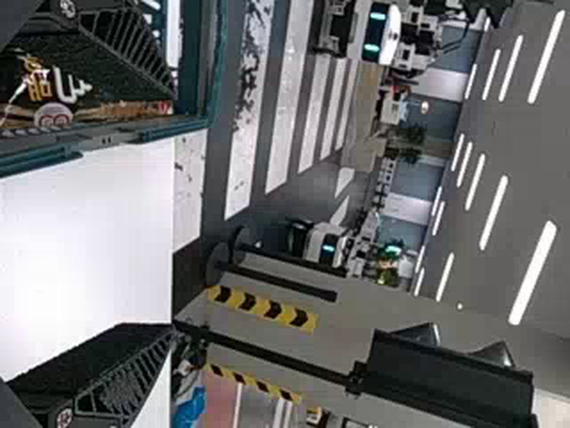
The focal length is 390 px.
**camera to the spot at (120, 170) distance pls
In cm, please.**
55.5cm or so.

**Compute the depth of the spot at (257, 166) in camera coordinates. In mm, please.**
I'd say 3085mm.

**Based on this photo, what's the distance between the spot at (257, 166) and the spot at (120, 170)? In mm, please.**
Best guess: 2549mm.

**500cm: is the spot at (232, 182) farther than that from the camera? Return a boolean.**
false

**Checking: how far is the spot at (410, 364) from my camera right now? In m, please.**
Its depth is about 1.707m.

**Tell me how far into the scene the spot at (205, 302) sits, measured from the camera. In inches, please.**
Around 111.5in.

